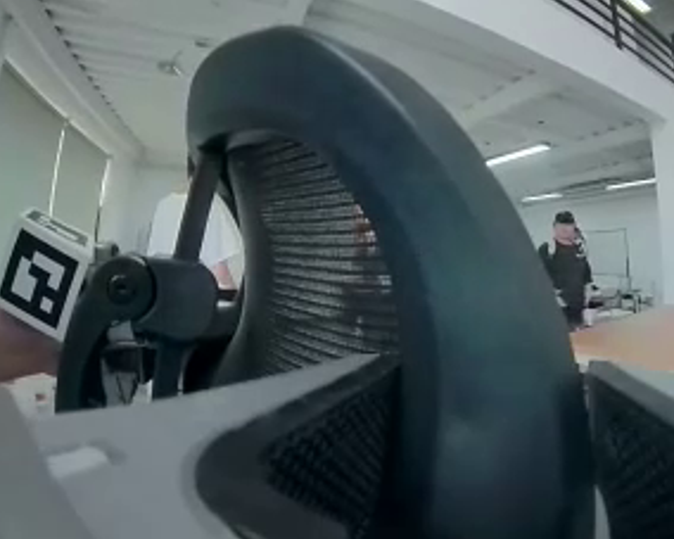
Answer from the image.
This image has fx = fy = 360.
<question>How far away does the surface at 504,27 sit from the point where this was shot in meters? Round it.</question>
<answer>1.6 meters.</answer>
<question>Which is closer to the camera if you compare the surface at 646,224 and the surface at 641,136?</question>
<answer>The surface at 641,136.</answer>
<question>How far is the surface at 646,224 to the surface at 606,236 in meters? Round it.</question>
<answer>0.9 meters.</answer>
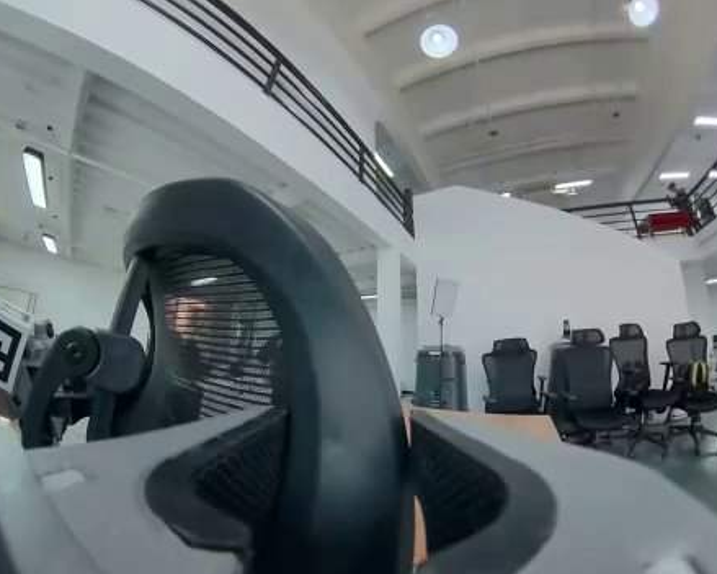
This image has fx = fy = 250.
<question>How far away does the surface at 232,69 sit from the point where this was shot in meters? Round it.</question>
<answer>1.2 meters.</answer>
<question>Which is closer to the camera if you compare the surface at 307,215 and the surface at 471,139?</question>
<answer>The surface at 307,215.</answer>
<question>How far is the surface at 322,141 to the surface at 471,139 in meters? Round it.</question>
<answer>5.2 meters.</answer>
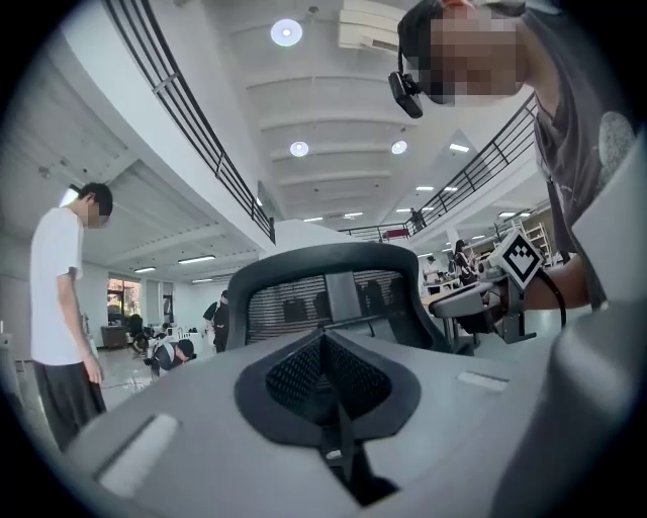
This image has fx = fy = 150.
<question>How far away does the surface at 457,250 sit from the point where this was shot in meters? Round it.</question>
<answer>2.7 meters.</answer>
<question>Which is closer to the camera if you compare the surface at 345,156 and the surface at 247,250?</question>
<answer>The surface at 247,250.</answer>
<question>How far is the surface at 247,250 to the surface at 404,142 in meters? Round it.</question>
<answer>5.7 meters.</answer>
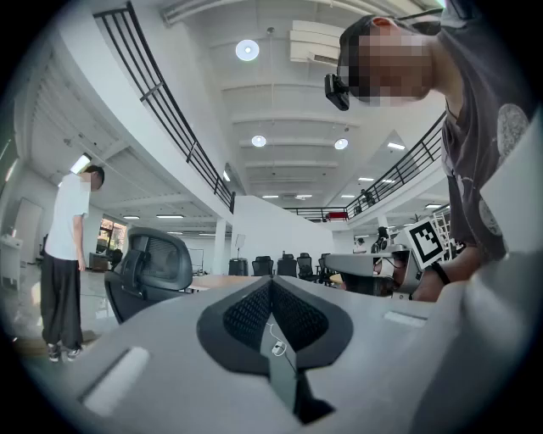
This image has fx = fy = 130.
<question>How far away does the surface at 338,172 sit from the point where this was shot in meters? Round it.</question>
<answer>7.4 meters.</answer>
<question>Which is closer to the camera if you compare the surface at 321,176 and the surface at 187,130?</question>
<answer>The surface at 187,130.</answer>
<question>How far is the surface at 353,270 to the surface at 321,176 in meters? Round it.</question>
<answer>9.0 meters.</answer>
